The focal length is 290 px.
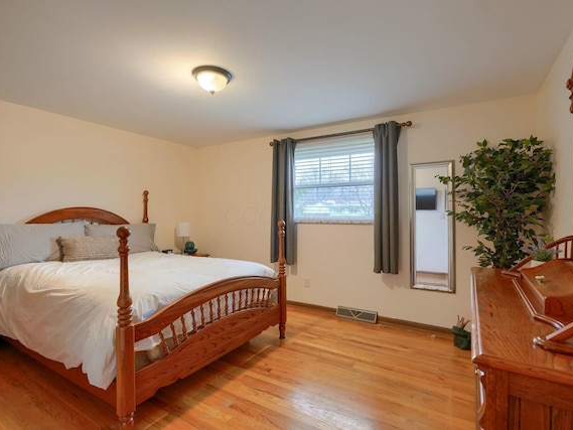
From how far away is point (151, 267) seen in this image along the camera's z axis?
2672 mm

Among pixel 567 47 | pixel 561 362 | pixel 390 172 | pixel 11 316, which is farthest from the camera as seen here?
pixel 390 172

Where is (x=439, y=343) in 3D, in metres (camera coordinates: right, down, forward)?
(1.48, 1.25, 2.84)

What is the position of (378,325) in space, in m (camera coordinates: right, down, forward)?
(1.04, 1.25, 3.31)

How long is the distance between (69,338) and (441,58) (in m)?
3.14

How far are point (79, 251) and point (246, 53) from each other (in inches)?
99.1

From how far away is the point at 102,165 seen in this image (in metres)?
3.73

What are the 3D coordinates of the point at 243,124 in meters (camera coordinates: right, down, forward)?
(-0.54, -1.14, 3.69)

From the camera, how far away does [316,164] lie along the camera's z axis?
12.7ft

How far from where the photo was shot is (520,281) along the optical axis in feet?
5.04

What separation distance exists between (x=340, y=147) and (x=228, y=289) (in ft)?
7.63

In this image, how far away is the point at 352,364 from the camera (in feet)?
8.08

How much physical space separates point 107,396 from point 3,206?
8.02 feet

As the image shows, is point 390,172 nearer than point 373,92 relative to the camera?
No

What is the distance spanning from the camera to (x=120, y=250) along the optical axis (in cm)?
160

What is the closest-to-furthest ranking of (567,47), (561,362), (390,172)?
(561,362)
(567,47)
(390,172)

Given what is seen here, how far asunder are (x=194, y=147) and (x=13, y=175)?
7.98 ft

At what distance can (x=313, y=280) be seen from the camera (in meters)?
3.84

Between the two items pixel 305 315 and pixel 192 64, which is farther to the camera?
pixel 305 315

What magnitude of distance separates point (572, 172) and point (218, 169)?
4130 millimetres

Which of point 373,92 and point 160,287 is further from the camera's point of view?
point 373,92

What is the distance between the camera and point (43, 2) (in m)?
1.59

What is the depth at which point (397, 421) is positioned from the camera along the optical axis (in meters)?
1.77
